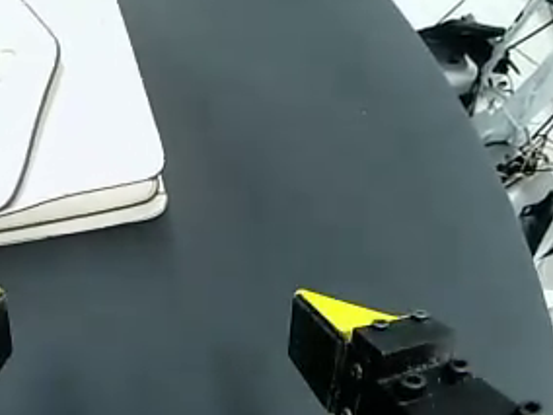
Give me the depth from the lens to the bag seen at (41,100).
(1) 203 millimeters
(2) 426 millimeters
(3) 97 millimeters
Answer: (1) 203 millimeters
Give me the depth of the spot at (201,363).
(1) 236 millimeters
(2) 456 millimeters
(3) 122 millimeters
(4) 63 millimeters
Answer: (1) 236 millimeters
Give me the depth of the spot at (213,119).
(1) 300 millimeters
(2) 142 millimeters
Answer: (1) 300 millimeters
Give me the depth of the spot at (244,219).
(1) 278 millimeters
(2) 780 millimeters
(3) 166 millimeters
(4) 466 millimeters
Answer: (1) 278 millimeters
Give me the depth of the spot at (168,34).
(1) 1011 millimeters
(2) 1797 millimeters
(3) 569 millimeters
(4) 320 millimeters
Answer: (4) 320 millimeters
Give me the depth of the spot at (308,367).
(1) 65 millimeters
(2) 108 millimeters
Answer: (2) 108 millimeters
